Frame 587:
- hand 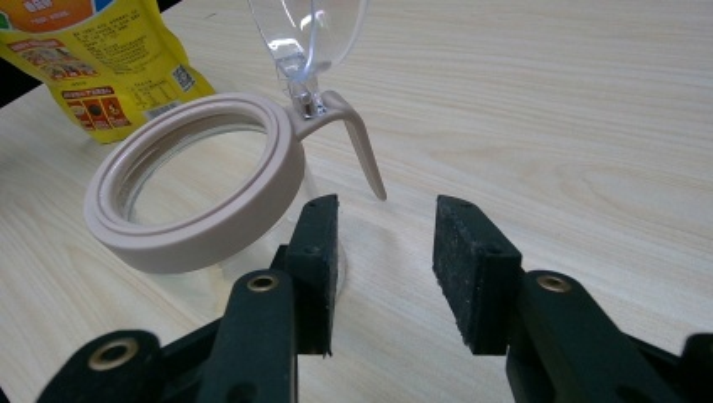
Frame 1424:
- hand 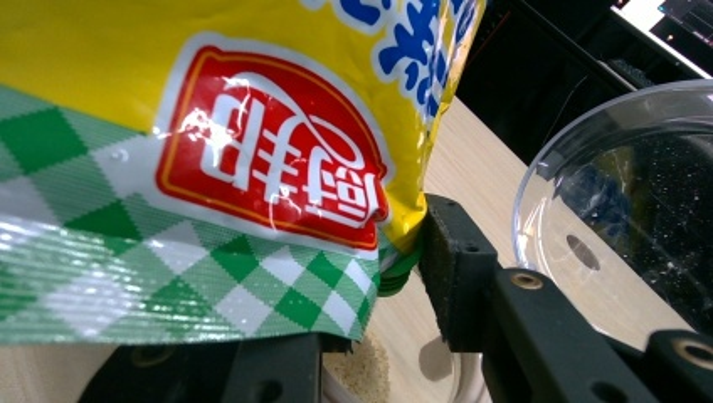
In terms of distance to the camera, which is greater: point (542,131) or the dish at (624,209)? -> point (542,131)
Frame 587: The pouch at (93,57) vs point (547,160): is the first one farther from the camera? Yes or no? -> yes
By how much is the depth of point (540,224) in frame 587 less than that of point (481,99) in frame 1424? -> 1736 mm
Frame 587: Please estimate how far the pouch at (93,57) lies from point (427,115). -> 254 mm
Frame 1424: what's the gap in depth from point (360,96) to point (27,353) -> 60 mm
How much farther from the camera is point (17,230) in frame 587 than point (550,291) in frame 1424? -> 205 mm
